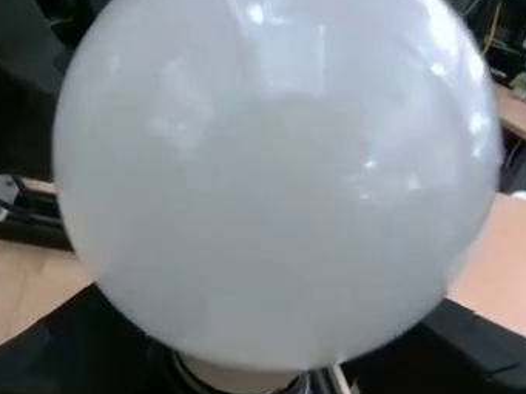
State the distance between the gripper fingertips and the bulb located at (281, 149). 5.5 centimeters
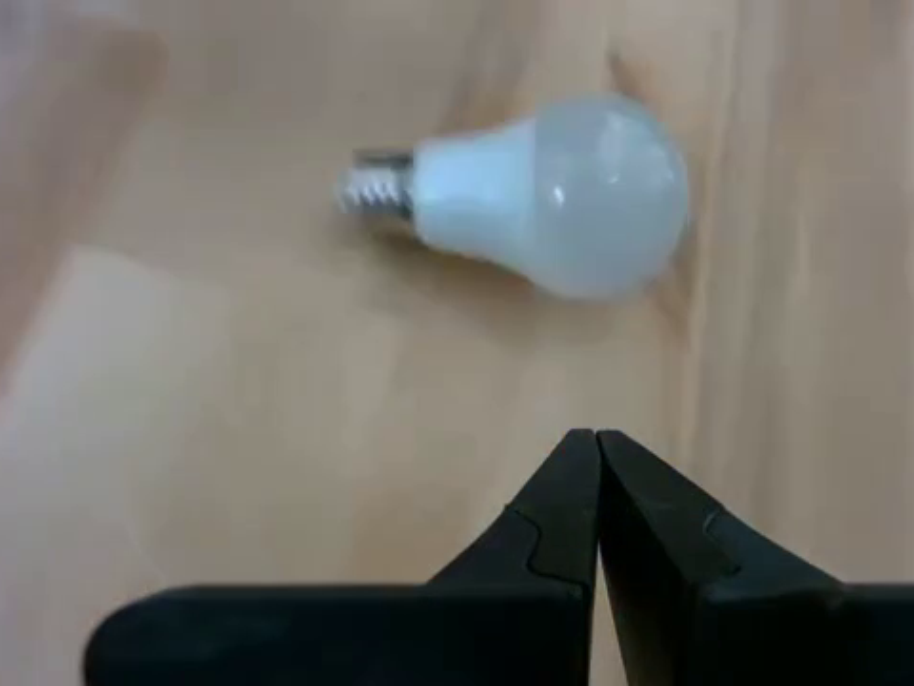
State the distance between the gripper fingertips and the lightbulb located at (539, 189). 8.6 centimeters
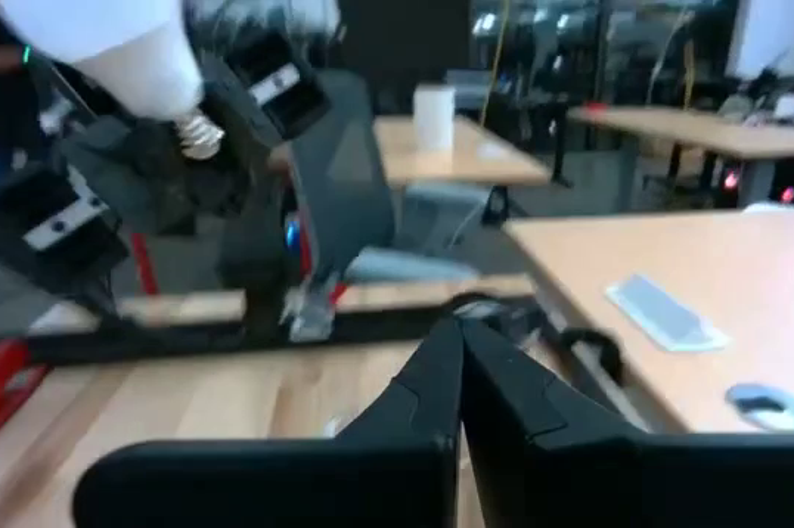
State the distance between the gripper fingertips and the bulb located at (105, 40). 15.7 centimeters
